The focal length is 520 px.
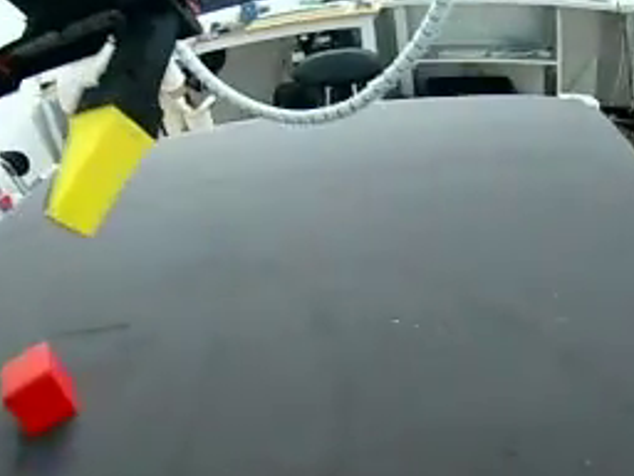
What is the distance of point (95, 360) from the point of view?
275 millimetres

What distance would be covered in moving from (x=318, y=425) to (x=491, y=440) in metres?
0.071

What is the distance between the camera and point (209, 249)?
1.156 feet

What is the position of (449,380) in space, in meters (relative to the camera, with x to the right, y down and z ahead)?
(0.056, 0.059, 0.210)

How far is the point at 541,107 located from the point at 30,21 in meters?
0.466

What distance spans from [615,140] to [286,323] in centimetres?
34.7

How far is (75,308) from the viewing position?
331 mm

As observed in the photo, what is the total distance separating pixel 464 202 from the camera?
34.4 centimetres

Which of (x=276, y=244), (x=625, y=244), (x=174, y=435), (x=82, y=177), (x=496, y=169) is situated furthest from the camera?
(x=496, y=169)

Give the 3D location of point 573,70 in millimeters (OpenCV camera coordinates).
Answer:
(1260, -952, 2405)

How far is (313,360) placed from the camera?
237 mm

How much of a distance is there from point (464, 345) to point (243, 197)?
24.1 centimetres

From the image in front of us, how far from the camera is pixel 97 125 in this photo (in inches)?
6.10

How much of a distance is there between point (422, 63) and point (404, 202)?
7.400ft

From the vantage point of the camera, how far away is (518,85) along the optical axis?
2556 millimetres

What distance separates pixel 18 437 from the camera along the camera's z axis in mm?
233

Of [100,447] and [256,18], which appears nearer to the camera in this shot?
[100,447]

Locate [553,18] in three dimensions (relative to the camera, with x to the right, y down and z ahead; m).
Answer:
(1.064, -1.142, 2.208)

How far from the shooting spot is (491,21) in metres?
2.454

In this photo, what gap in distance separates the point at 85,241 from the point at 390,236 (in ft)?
0.872

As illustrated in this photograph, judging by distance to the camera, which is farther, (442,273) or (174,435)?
(442,273)

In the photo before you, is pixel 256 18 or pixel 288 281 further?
pixel 256 18

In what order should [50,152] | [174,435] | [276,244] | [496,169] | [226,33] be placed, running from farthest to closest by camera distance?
[50,152] > [226,33] > [496,169] > [276,244] > [174,435]
